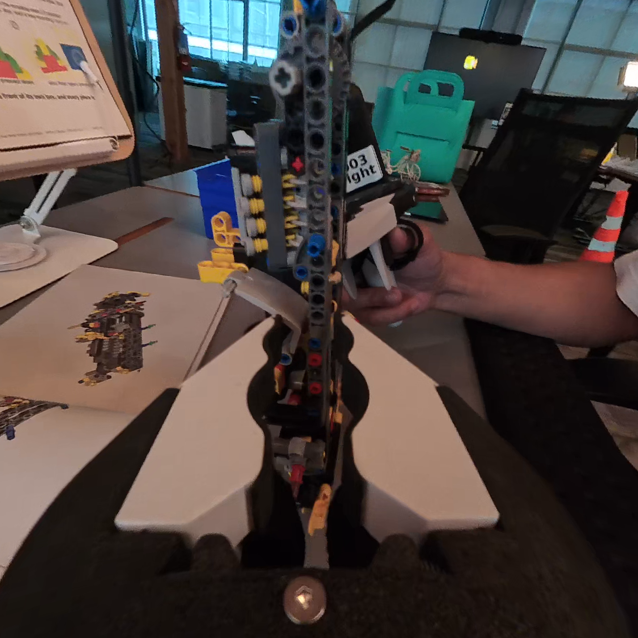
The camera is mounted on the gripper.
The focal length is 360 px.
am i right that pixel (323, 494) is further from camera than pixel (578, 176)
no
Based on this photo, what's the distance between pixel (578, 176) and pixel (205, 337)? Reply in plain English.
My estimate is 1227 millimetres.
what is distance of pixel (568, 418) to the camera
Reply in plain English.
Approximately 309 millimetres.
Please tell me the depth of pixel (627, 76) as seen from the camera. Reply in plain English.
The camera is 5320 millimetres from pixel (627, 76).
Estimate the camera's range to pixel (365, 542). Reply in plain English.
210 millimetres.
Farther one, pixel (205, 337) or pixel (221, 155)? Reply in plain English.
Pixel (221, 155) is further away.
